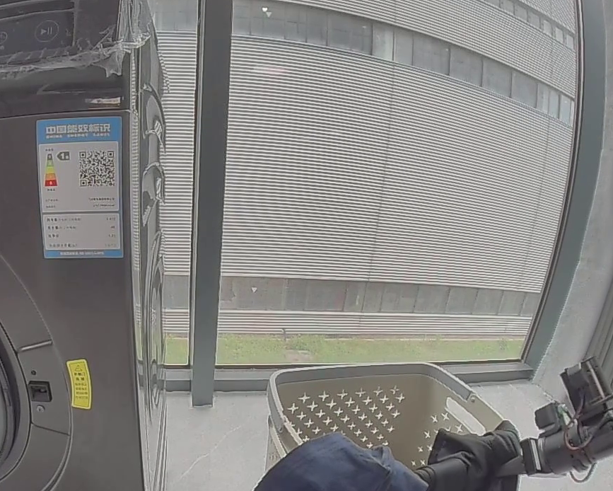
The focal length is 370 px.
From the camera's viewpoint, the closer of the open grey washing machine at pixel 102,357 and the spot at pixel 220,419 is the open grey washing machine at pixel 102,357.
Looking through the camera, the spot at pixel 359,443 is about 0.711m away.
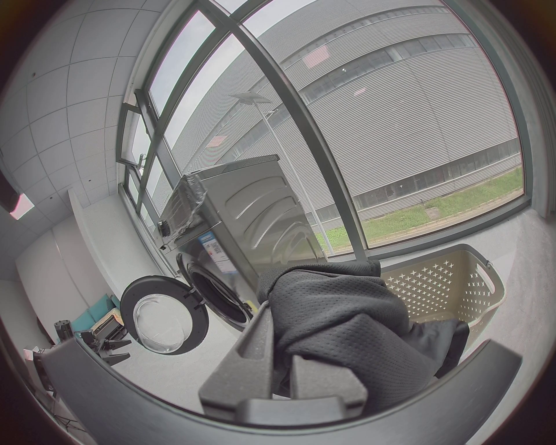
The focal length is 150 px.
From the camera's viewpoint, the closer of the spot at pixel 238,329 and the spot at pixel 265,107 is the spot at pixel 238,329.
Looking through the camera, the spot at pixel 348,114 is about 0.677m away.
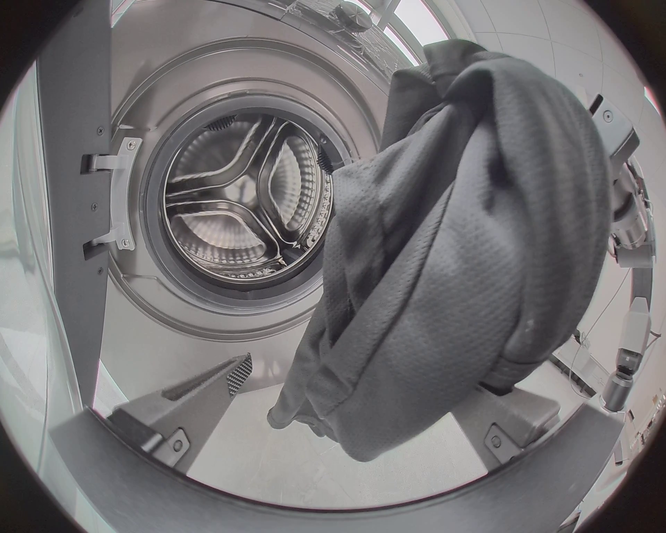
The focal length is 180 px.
From the camera's viewpoint, the closer of the spot at pixel 199,303 and the spot at pixel 241,187 is the spot at pixel 199,303.
Looking through the camera, the spot at pixel 188,288 is about 0.214m away.
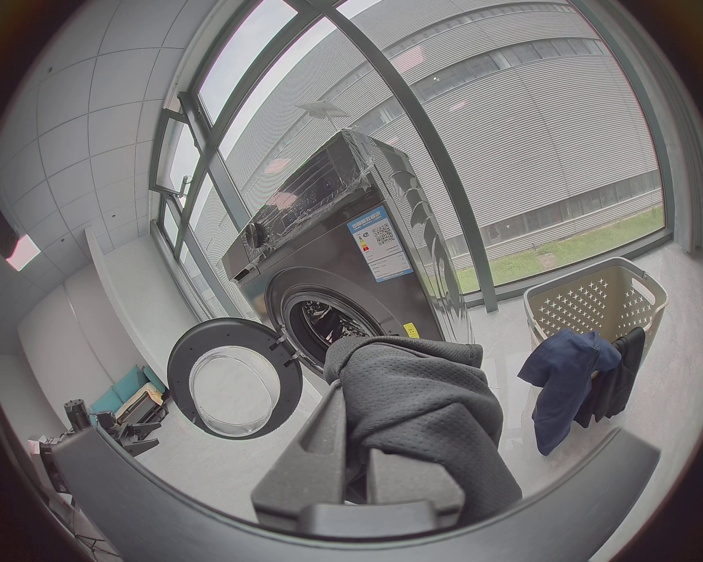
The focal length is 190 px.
From the camera's viewpoint, the closer of the spot at pixel 415,183 and the spot at pixel 275,395 is the spot at pixel 415,183.
Looking through the camera, the spot at pixel 442,123 is about 0.689m away.
